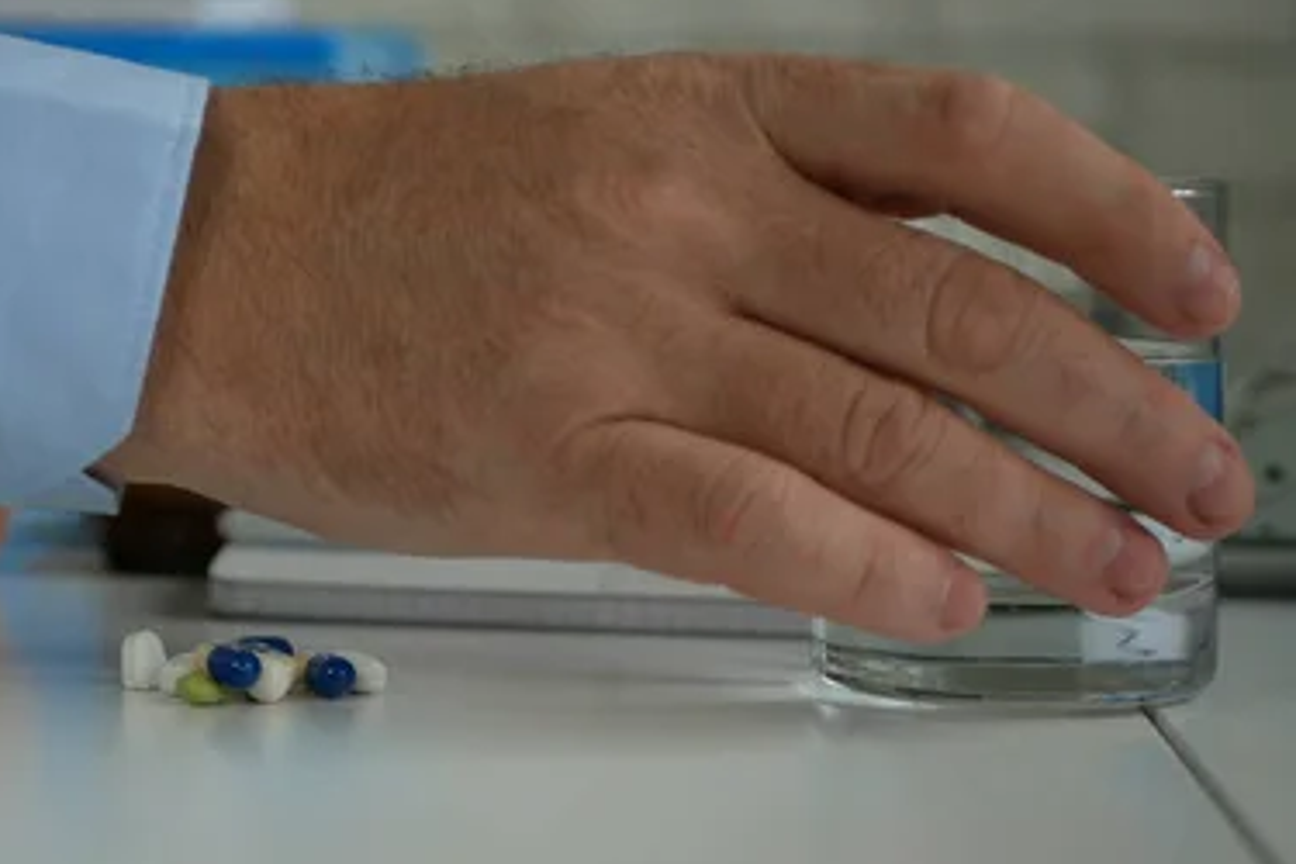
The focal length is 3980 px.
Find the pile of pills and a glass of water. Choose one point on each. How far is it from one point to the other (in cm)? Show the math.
Pile of pills: pixel (247, 668), depth ≈ 74.2 cm
Glass of water: pixel (1048, 623), depth ≈ 73.1 cm
Offset across the image ≈ 14.8 cm
Depth offset = 74.2 - 73.1 = 1.1 cm
Total distance = sqrt(offset across the image^2 + depth offset^2) = sqrt(14.8^2 + 1.1^2) = 14.8 cm
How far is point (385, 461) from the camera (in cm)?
72.4
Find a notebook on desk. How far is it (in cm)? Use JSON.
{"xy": [464, 589], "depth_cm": 85.6}
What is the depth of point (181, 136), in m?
0.74
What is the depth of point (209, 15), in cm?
114.6
